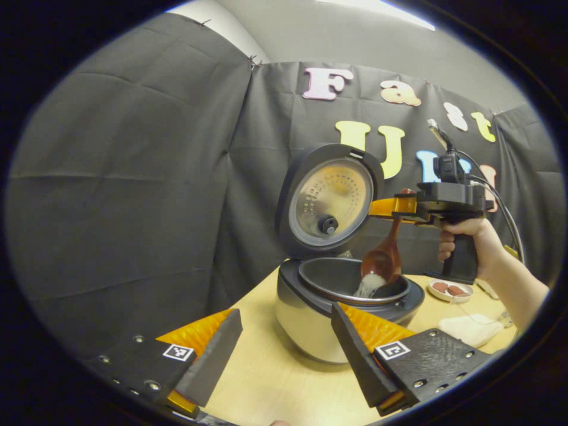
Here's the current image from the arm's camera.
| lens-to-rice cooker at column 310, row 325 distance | 22.2 cm |
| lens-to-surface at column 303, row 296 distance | 24.7 cm |
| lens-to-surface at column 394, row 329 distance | 8.1 cm |
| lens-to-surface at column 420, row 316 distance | 35.6 cm |
